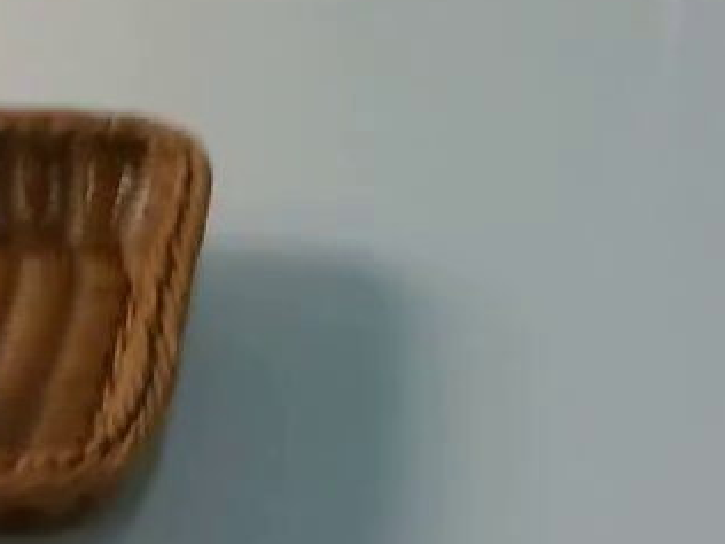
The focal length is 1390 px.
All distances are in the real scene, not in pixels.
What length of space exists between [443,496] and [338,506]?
3.9cm

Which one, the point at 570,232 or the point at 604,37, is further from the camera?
the point at 604,37

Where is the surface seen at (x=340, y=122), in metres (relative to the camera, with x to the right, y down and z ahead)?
(-0.011, -0.071, 0.677)

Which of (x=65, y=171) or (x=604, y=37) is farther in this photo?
(x=604, y=37)

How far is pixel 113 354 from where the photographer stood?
1.796 feet

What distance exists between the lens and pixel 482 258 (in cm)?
60.5

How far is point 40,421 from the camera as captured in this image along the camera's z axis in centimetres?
52.1

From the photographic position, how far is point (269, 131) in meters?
0.670

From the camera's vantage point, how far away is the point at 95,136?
1.854 ft

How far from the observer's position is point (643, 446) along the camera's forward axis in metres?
0.526

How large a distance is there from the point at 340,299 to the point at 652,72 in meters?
0.230

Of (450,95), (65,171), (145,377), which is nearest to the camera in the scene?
(145,377)

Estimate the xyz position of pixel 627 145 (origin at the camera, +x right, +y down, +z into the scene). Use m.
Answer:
(0.124, -0.059, 0.669)

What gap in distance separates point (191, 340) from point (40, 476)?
0.121m

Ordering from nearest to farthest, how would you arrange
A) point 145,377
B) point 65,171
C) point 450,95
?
point 145,377 → point 65,171 → point 450,95

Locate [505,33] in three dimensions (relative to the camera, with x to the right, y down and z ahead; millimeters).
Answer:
(74, -123, 739)

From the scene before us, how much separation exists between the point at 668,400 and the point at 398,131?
0.200 m

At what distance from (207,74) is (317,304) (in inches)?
6.99

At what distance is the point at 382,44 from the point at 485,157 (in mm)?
105

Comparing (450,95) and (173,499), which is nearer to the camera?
(173,499)

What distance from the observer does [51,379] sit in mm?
537

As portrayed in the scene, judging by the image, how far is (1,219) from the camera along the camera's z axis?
58.9 centimetres

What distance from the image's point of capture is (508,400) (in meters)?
0.542
